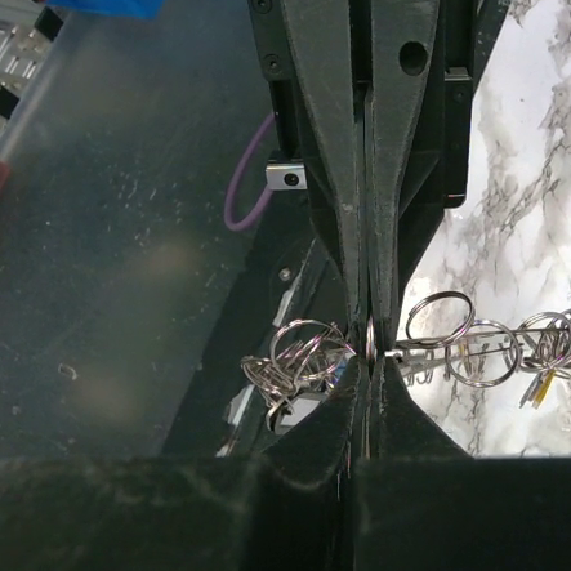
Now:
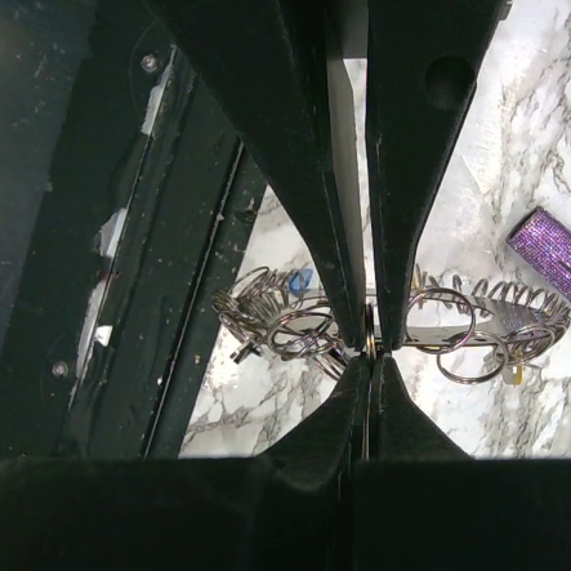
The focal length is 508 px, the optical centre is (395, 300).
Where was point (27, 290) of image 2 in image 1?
[168, 451]
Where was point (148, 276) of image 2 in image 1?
[263, 443]
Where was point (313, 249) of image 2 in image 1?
moved
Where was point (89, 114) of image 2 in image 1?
[237, 311]
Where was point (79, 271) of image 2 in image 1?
[209, 436]
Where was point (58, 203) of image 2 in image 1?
[204, 379]
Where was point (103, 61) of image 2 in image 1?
[253, 274]
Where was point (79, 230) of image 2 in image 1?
[215, 401]
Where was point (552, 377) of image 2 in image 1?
out of view
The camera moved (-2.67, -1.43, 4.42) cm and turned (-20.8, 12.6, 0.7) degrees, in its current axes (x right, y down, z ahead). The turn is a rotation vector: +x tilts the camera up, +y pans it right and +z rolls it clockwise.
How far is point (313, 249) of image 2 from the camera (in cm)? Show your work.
Same point in image 1: it moved, so can't triangulate
Estimated depth ≈ 11.1 cm
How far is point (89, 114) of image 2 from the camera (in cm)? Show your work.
Same point in image 1: (237, 311)
Lens distortion: small
With the camera's turn undone = (237, 311) rotated by (20.8, -12.6, -0.7) degrees = (86, 113)
Parallax in x = 86 − 89 = -3 px, too small to triangulate
Estimated depth ≈ 36.8 cm
